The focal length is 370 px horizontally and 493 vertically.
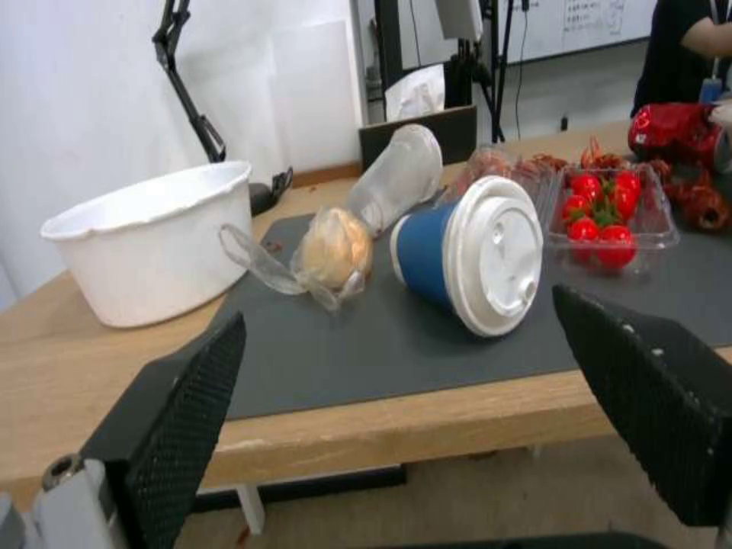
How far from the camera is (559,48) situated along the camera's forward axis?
7.699 ft

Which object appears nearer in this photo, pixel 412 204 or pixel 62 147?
pixel 412 204

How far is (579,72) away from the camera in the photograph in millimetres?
2564

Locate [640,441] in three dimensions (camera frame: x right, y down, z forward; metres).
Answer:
(0.062, 0.027, 0.083)

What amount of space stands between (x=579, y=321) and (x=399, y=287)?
0.266m

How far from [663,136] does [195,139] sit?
0.855 m

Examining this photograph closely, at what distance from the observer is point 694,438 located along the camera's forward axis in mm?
68

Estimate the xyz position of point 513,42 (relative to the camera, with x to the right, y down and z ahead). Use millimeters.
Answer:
(946, -1131, 2340)

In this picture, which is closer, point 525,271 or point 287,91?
point 525,271

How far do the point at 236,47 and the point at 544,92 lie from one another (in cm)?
248.4

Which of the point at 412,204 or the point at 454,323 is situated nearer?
the point at 454,323

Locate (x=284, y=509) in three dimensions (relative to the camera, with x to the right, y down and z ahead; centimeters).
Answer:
(-24.6, 52.9, 114.1)

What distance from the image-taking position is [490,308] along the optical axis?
257 mm

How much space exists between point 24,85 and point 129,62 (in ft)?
0.762

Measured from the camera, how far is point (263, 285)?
42.7 cm

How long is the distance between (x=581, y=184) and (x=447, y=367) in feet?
0.977

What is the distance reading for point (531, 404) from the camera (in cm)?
22.5

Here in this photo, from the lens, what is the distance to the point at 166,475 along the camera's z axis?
0.249 feet

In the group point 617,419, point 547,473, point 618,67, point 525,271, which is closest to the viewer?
point 617,419

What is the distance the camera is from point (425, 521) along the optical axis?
1037 mm

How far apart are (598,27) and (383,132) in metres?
2.366

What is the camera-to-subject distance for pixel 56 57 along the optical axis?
766 millimetres

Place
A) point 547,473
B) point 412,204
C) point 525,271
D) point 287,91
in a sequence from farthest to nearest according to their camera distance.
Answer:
point 547,473 → point 287,91 → point 412,204 → point 525,271
